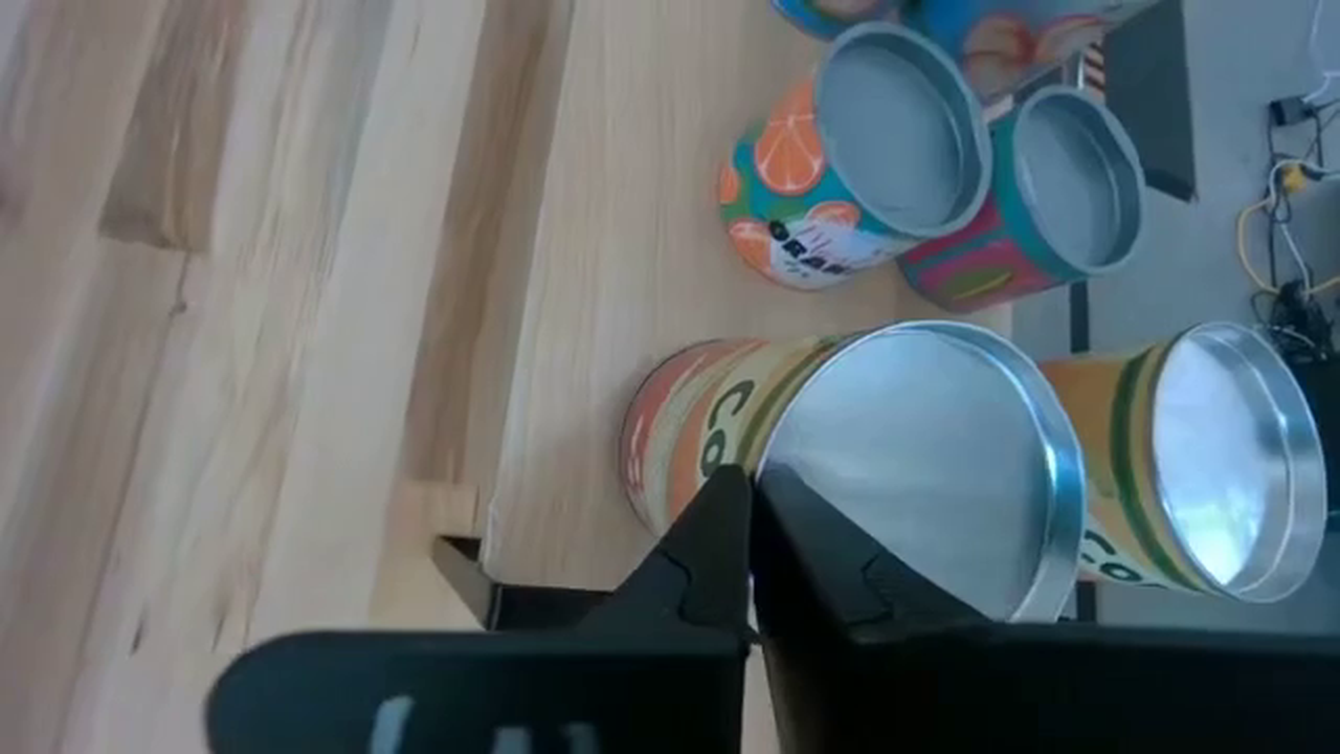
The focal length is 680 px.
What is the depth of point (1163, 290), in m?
1.953
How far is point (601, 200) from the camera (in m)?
0.205
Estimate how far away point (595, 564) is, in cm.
18.5
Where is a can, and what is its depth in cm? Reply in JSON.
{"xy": [1188, 409], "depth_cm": 17.2}
